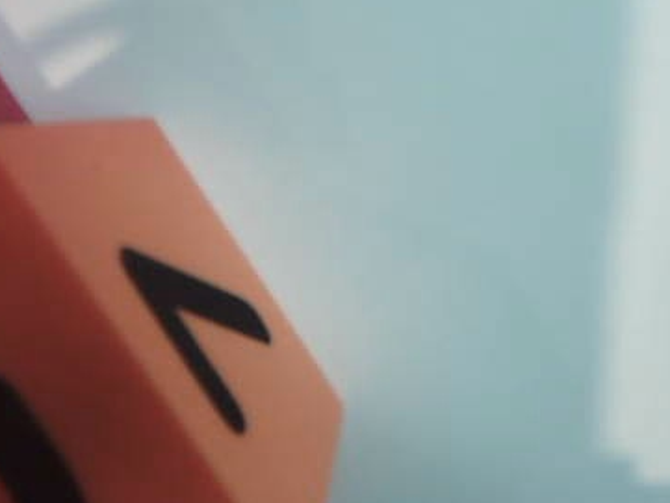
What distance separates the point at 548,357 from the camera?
4.82 inches

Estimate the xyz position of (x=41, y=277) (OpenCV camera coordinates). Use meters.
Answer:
(-0.025, 0.002, 0.072)

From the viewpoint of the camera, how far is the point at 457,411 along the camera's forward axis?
0.12 metres

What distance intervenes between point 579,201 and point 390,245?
27 millimetres

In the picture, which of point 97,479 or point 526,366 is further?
point 526,366

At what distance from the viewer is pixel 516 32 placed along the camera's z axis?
0.377 feet

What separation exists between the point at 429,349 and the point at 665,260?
0.04m

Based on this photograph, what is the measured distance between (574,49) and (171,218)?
59 millimetres

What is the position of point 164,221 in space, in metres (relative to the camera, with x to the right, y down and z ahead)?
(-0.020, -0.003, 0.099)

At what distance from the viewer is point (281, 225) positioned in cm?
12.2

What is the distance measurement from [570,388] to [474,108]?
0.04m

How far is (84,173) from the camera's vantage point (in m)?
0.09

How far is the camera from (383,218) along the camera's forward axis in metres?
0.12

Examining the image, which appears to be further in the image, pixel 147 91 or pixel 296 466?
pixel 147 91

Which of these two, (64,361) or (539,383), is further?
(539,383)

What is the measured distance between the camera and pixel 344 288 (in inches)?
4.84

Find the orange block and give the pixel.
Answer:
(19,414)

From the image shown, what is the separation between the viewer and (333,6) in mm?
116
